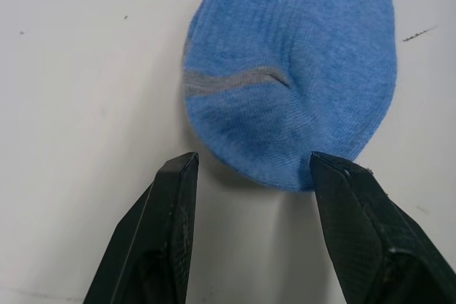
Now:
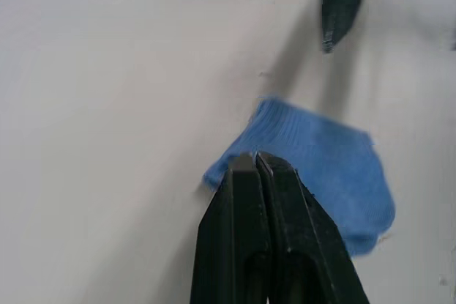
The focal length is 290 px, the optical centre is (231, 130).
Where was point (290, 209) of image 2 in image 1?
on the gripper
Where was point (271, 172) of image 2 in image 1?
on the gripper
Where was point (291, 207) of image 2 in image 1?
on the gripper
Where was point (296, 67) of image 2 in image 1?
out of view
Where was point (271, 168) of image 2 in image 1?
on the gripper
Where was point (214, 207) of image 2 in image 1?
on the gripper
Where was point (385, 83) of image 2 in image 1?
out of view
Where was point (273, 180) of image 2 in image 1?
on the gripper
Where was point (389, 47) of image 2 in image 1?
out of view
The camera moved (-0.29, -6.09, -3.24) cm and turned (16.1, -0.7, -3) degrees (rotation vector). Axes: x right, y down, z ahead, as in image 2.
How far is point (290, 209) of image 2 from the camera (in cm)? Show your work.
Match in image 1: it moves with the camera, so can't triangulate
Estimated depth ≈ 6.5 cm
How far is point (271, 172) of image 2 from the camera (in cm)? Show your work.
Match in image 1: it moves with the camera, so can't triangulate
Estimated depth ≈ 7.5 cm
